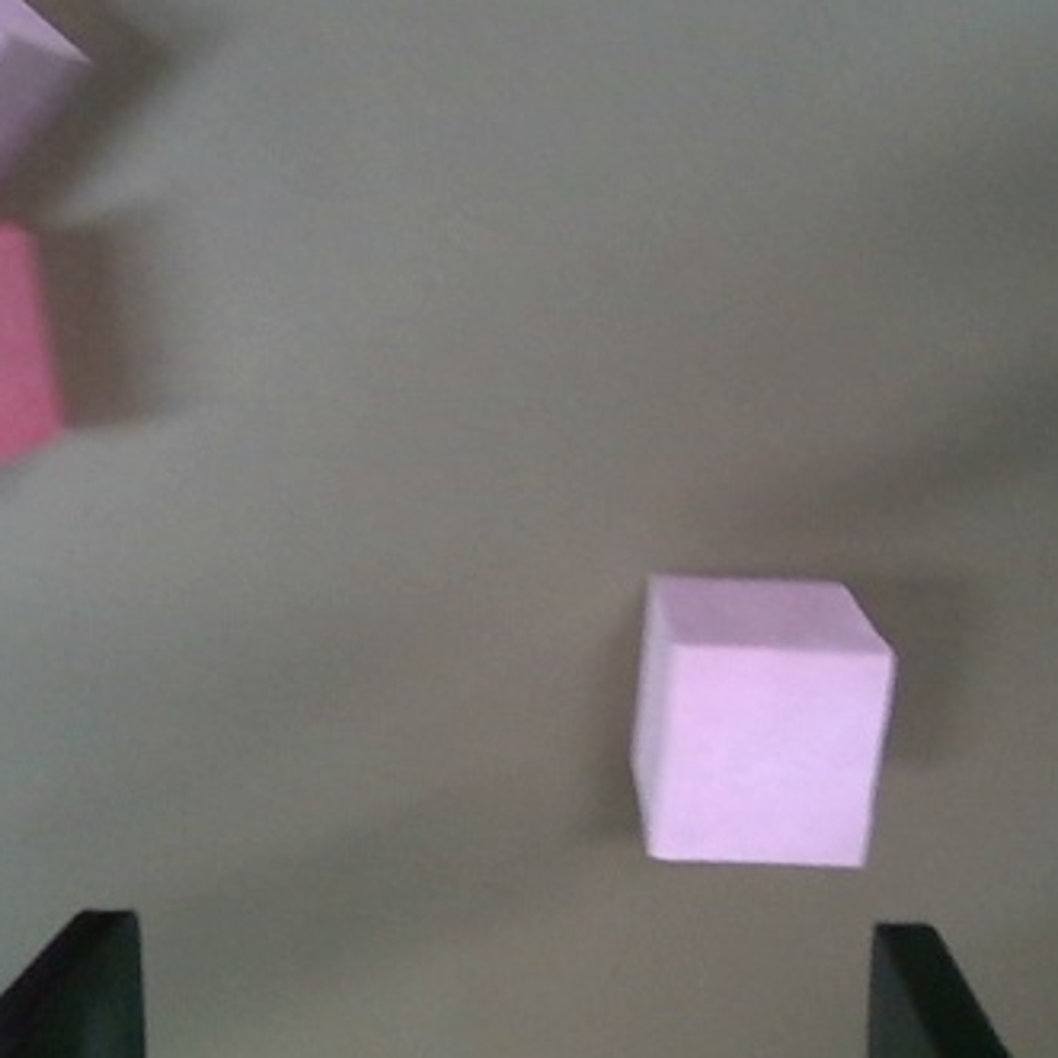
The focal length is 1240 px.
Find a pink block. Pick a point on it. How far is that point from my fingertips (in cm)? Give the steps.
Where the fingertips would meet: at (507, 986), depth ≈ 16.4 cm
Pink block: at (762, 672), depth ≈ 32.4 cm
Ahead = object depth − fingertip depth = 32.4 − 16.4 = 16.0 cm
Right of the fingertips ≈ 5.7 cm
Down from the fingertips ≈ -2.2 cm
Straight-line distance = √(ahead² + right² + down²) = √(16.0² + 5.7² + (-2.2)²) = 17.1 cm
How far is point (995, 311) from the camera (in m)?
0.36
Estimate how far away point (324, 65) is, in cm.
33.8
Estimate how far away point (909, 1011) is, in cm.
13.0
